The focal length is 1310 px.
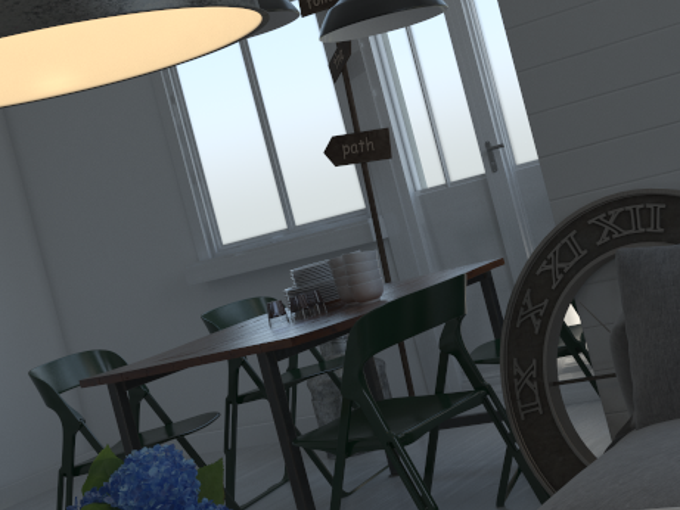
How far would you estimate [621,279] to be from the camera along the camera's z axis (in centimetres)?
364

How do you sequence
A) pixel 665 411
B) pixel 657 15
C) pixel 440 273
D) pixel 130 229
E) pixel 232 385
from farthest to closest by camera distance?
pixel 130 229, pixel 232 385, pixel 440 273, pixel 657 15, pixel 665 411

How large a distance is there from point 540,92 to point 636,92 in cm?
35

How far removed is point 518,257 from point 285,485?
173 cm

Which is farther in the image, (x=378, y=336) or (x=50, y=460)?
(x=50, y=460)

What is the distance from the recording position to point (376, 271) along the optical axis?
5.26 m

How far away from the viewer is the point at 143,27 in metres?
2.06

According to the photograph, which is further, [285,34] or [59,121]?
[59,121]

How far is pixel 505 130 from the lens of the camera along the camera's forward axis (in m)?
7.11

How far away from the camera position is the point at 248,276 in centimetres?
832

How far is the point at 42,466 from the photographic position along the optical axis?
9083 millimetres

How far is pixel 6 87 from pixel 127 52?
0.62ft

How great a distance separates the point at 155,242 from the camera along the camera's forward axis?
8731 mm

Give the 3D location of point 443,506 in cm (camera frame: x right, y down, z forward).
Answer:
(44, 105, 553)

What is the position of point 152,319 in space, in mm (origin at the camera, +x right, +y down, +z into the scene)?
(-1224, 418, 8867)

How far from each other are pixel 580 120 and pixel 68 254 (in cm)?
567

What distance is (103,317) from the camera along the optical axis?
914 cm

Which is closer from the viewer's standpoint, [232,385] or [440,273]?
[440,273]

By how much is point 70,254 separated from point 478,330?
3198 mm

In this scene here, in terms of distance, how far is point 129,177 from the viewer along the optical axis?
8.76m

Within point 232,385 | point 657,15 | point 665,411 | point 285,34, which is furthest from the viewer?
point 285,34

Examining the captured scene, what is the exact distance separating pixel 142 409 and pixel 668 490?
6544 millimetres

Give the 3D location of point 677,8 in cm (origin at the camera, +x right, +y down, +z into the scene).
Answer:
(105, -77, 395)
